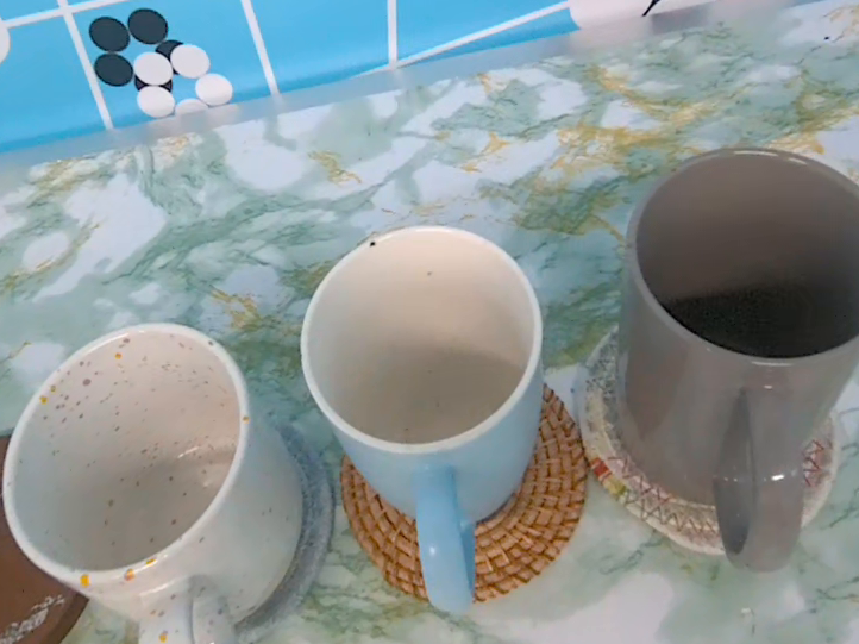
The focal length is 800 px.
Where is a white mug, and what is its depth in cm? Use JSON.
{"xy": [149, 479], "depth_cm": 35.9}
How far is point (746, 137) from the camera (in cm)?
42.9
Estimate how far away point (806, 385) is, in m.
0.235
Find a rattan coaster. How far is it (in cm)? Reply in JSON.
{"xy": [522, 538], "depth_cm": 32.8}
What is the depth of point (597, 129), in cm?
45.1
